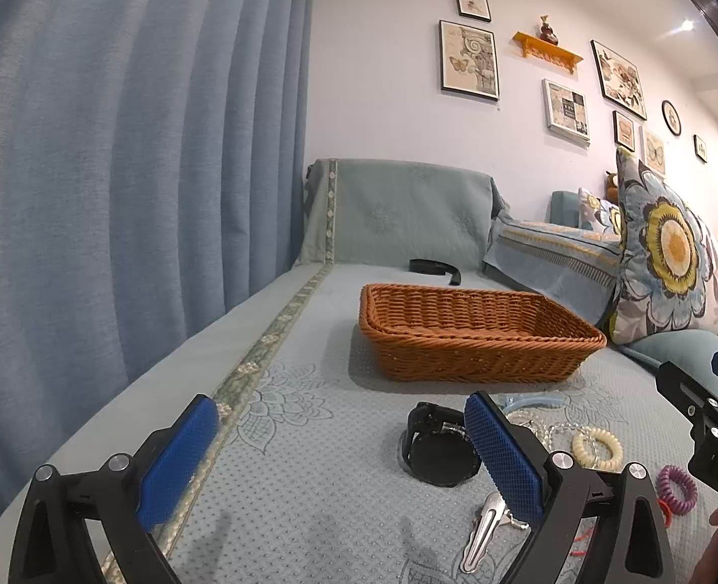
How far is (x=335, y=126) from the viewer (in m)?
1.310

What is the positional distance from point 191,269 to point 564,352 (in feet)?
2.141

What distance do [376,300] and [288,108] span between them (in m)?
1.016

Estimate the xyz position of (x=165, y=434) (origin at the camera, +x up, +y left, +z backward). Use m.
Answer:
(-0.042, 0.058, -0.072)

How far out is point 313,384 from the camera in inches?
11.80

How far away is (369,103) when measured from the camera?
4.197 feet

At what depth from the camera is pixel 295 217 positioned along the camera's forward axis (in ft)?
4.175

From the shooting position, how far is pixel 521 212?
1.375m

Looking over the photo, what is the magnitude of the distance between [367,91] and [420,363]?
141.7 centimetres

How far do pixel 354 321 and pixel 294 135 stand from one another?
42.19 inches

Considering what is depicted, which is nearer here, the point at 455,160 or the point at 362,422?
the point at 362,422

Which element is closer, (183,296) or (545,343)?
(545,343)

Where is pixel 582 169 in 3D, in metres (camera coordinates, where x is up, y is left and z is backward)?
(0.695, -1.246, -1.289)

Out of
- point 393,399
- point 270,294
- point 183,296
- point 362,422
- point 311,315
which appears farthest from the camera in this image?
point 270,294

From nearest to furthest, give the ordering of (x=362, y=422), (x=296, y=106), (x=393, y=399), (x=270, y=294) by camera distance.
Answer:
1. (x=362, y=422)
2. (x=393, y=399)
3. (x=270, y=294)
4. (x=296, y=106)

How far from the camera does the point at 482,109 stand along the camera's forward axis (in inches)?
49.54

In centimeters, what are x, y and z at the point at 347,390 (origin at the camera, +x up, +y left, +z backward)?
(-9.5, 1.1, -29.0)

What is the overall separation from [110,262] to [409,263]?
3.212 feet

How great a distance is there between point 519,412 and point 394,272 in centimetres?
83.9

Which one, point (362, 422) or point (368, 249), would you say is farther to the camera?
point (368, 249)

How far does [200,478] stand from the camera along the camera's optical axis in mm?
163

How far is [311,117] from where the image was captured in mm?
1299

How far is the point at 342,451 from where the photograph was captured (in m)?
0.207
